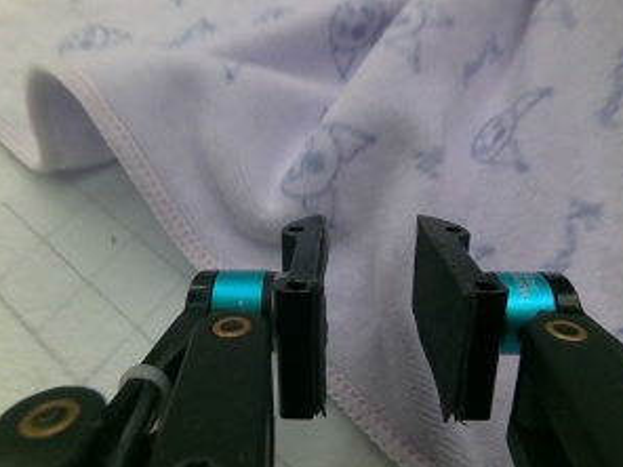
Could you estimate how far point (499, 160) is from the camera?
It's 14.0 cm away.

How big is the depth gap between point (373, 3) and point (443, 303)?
by 9.0 cm

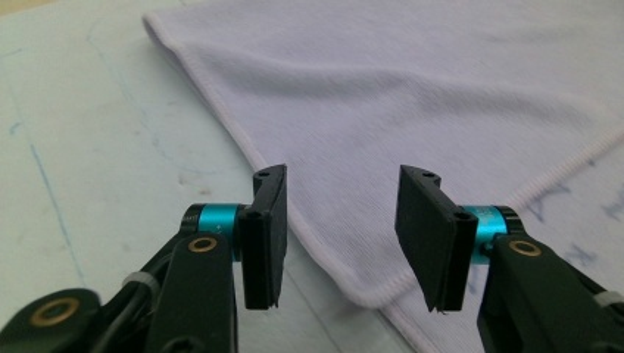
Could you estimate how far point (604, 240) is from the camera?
It's 14.7 cm away.

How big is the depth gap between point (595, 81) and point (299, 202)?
by 5.1 cm

